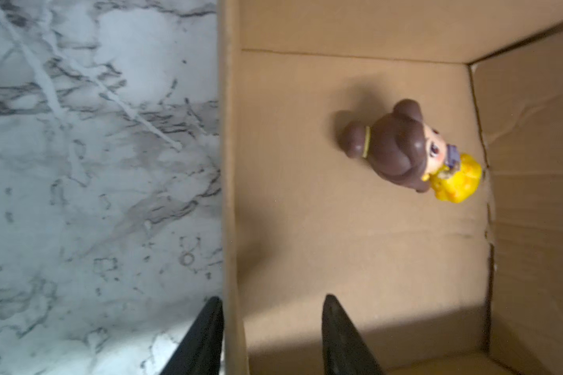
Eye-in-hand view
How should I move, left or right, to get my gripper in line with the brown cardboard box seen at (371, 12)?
right
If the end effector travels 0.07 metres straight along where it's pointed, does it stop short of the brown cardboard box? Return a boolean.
False
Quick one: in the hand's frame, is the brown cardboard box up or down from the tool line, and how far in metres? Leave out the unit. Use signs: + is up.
0.090
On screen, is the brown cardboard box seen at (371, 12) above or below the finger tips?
Above
